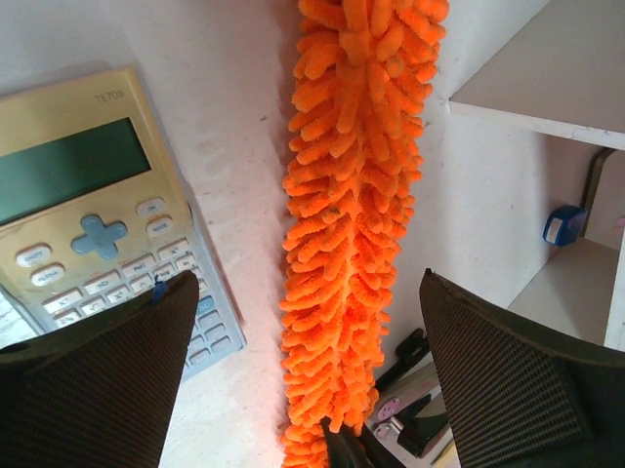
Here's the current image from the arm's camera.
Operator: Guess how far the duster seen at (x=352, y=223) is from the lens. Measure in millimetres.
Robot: roughly 184mm
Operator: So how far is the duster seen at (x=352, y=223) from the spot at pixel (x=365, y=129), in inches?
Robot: roughly 1.8in
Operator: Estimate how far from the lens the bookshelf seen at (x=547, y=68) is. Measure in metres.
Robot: roughly 0.240m
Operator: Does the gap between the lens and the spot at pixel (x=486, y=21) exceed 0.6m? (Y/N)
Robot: N
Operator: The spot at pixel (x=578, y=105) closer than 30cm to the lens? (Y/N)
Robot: Y
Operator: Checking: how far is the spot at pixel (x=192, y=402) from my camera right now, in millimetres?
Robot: roughly 246mm
